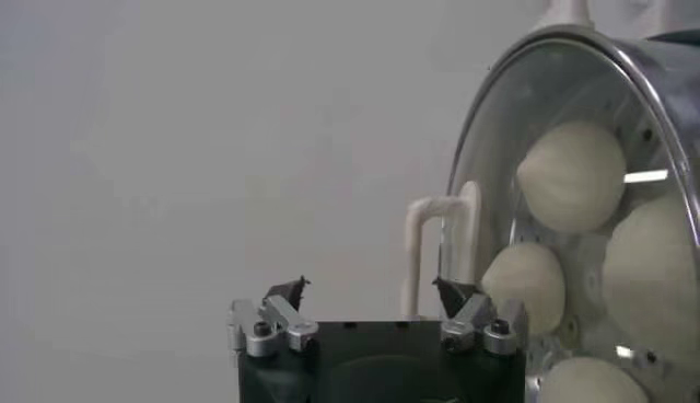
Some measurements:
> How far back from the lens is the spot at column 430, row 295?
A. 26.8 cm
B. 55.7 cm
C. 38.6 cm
B. 55.7 cm
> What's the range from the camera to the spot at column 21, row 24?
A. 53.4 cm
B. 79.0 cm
A. 53.4 cm
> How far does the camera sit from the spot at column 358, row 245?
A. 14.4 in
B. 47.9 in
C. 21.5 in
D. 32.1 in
C. 21.5 in
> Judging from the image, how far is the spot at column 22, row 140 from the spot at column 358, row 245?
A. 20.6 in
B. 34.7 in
A. 20.6 in
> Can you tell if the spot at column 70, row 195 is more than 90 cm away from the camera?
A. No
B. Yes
A. No
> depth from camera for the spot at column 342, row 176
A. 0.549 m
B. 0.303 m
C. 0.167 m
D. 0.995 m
A. 0.549 m
